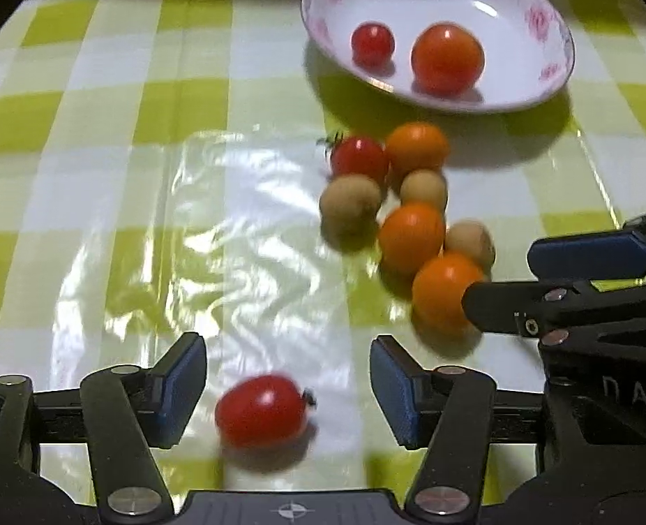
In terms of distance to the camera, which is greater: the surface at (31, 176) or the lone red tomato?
the surface at (31, 176)

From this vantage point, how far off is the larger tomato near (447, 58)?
0.264 meters

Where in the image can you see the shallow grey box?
not in view

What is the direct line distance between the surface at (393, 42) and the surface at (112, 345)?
0.227 meters

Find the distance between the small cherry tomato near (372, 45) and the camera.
0.286 meters

